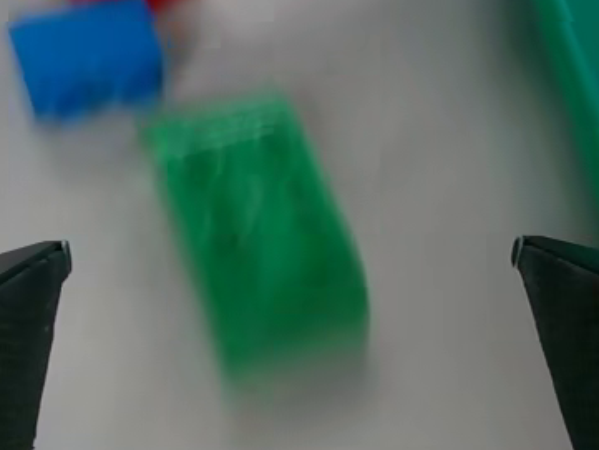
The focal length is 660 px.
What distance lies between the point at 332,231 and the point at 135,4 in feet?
0.27

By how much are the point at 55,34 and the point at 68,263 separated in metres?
0.08

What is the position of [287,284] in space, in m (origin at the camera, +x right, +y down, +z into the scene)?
(-0.003, 0.013, 0.144)

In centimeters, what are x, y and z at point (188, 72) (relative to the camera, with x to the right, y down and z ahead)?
(-3.1, -4.3, 18.2)

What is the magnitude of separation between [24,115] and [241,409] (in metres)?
0.10

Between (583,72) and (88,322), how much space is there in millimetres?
124

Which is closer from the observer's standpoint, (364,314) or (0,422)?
(0,422)

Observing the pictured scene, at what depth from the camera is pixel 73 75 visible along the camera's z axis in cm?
15.8

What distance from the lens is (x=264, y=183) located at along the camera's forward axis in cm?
15.4

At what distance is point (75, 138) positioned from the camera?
169 millimetres

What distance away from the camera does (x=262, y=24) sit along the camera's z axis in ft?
0.63

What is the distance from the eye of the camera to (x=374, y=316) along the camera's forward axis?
151mm

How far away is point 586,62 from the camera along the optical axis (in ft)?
0.49

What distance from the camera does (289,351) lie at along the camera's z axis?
14.5cm

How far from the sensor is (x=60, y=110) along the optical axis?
0.17m

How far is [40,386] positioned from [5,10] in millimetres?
138

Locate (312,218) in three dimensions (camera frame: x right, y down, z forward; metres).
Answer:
(0.003, -0.002, 0.151)

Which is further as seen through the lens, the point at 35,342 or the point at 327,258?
the point at 327,258

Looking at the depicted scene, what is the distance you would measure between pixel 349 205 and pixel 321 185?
0.46 inches

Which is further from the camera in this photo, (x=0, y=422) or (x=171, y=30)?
(x=171, y=30)

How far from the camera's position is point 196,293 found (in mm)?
149

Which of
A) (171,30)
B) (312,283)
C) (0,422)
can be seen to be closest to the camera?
(0,422)

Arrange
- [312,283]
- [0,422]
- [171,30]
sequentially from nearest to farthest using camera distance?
[0,422], [312,283], [171,30]
